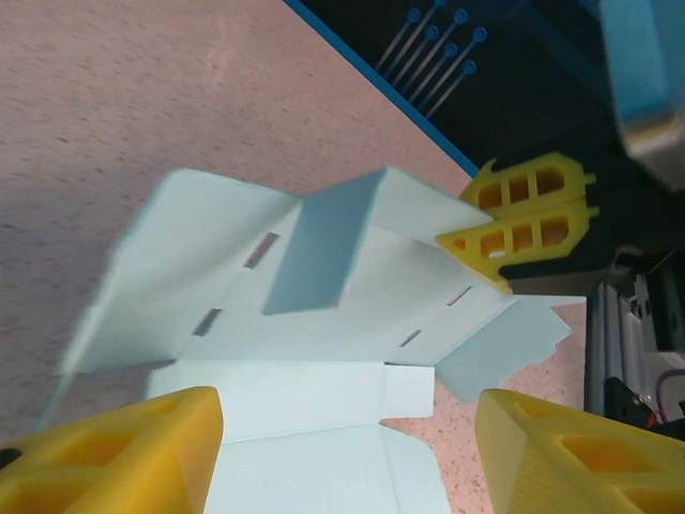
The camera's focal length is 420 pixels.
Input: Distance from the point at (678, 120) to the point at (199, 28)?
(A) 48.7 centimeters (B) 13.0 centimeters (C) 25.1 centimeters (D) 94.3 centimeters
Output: A
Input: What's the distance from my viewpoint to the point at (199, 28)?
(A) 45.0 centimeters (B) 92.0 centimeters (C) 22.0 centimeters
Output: A
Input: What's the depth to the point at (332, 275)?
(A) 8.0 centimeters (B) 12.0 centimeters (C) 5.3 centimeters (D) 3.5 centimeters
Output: B
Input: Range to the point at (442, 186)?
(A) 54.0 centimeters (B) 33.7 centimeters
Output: A
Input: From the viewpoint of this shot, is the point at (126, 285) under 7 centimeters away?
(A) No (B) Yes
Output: A
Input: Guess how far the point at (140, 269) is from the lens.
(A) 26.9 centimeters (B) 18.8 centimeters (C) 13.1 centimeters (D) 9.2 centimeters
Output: C
